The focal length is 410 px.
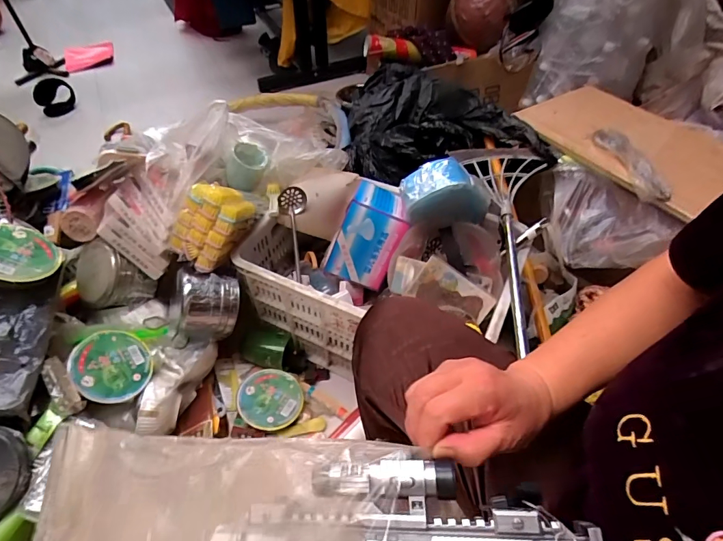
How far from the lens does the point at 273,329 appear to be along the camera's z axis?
0.94 meters

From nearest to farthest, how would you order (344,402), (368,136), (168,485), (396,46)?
(168,485) → (344,402) → (368,136) → (396,46)

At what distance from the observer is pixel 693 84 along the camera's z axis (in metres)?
1.28

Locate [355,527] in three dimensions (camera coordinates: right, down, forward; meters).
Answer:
(-0.005, 0.178, 0.287)

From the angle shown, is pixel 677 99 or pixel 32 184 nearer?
pixel 32 184

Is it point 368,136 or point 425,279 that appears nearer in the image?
point 425,279

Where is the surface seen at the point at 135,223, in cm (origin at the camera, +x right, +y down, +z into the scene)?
(-43.4, -9.1, 76.3)

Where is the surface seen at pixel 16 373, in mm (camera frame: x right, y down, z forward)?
(-555, 166, 623)

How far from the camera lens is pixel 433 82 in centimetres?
124.8

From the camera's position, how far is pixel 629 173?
35.92 inches

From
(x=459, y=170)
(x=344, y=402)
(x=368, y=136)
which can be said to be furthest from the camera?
(x=368, y=136)

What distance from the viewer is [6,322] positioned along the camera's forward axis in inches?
25.17

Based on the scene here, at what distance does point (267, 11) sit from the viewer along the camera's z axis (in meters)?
2.19

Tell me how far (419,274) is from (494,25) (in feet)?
3.70

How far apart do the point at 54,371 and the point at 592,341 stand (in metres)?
0.77

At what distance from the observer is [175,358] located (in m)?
0.79

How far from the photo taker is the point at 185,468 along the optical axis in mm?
331

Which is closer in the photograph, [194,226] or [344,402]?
[194,226]

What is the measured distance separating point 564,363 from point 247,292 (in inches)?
27.12

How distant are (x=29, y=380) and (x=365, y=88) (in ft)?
3.80

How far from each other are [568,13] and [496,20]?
0.23 metres

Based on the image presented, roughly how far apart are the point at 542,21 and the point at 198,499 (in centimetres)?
159.0

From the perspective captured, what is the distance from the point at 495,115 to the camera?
1044mm
